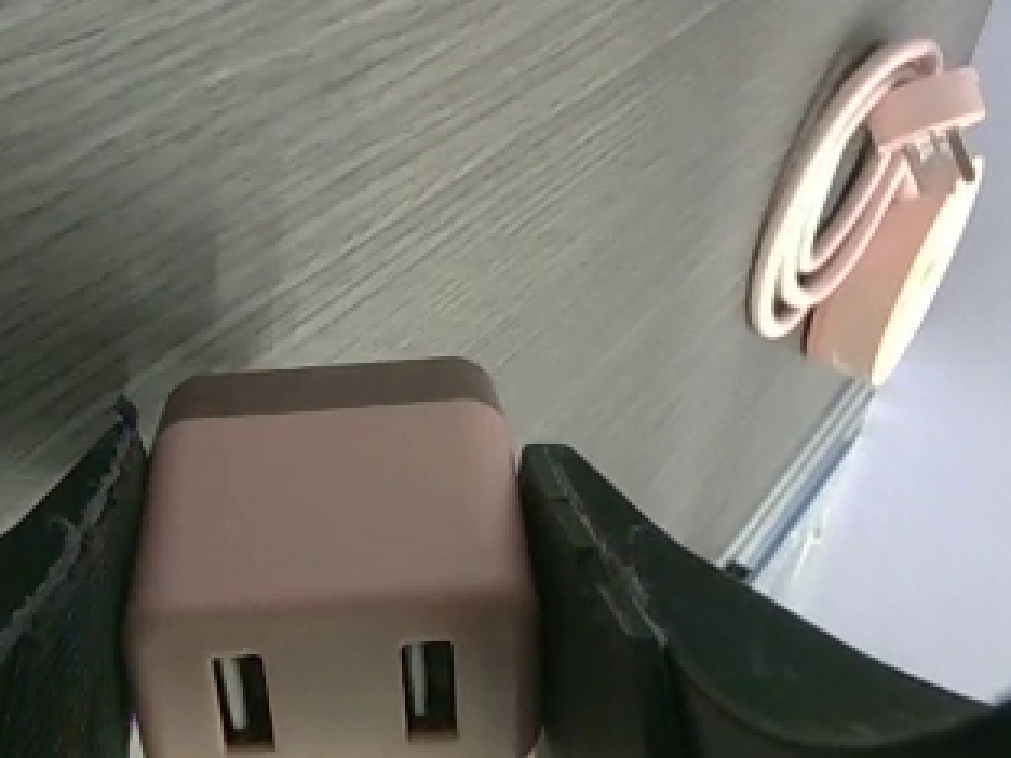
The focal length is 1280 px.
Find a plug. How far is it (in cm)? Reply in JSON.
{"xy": [332, 610], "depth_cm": 11.4}
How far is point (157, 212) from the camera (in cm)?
14.7
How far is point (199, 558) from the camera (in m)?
0.118
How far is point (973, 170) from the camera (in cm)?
48.0
